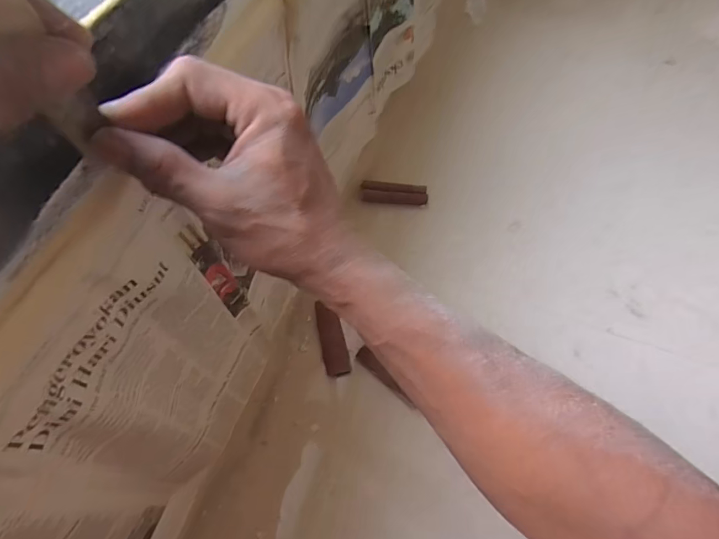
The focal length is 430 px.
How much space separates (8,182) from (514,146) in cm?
72.9

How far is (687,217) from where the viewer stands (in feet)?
2.206

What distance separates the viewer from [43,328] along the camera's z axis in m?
0.203

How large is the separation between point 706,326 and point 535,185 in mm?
294

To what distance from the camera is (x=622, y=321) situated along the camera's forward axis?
587 mm

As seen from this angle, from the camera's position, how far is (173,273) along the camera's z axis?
28.4 centimetres

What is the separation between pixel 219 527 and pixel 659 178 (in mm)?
830

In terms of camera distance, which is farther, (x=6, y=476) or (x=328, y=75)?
(x=328, y=75)

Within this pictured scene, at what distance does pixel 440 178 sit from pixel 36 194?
0.576 meters

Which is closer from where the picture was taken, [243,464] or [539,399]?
[539,399]

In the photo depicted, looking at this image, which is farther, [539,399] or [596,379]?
[596,379]

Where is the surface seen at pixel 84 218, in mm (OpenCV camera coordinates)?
(-132, -24, 207)

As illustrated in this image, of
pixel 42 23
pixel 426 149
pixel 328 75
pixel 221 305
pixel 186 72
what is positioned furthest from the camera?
pixel 426 149

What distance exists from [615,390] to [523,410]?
17.45 inches

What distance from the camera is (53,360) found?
214mm

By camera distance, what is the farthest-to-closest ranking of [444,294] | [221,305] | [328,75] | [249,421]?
1. [444,294]
2. [249,421]
3. [328,75]
4. [221,305]

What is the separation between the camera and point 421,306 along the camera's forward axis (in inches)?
8.18

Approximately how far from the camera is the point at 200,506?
0.473m

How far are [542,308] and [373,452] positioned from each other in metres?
0.298

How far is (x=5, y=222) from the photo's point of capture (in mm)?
171

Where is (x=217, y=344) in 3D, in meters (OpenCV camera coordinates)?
(-0.122, 0.065, 0.373)

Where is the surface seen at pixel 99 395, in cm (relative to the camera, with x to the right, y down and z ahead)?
(-14.9, 7.2, 24.7)

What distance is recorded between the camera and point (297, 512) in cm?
47.6
